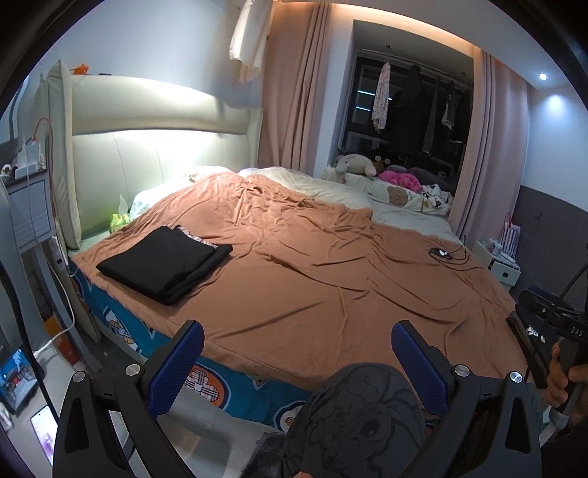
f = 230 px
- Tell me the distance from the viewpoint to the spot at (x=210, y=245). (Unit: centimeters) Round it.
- 62 cm
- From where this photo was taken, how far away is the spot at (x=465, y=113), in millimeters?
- 1431 mm
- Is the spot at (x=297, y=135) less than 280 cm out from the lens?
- Yes
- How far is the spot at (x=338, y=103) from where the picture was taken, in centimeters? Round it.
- 157 cm
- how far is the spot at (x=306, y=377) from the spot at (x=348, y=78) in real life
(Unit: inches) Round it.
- 93 in
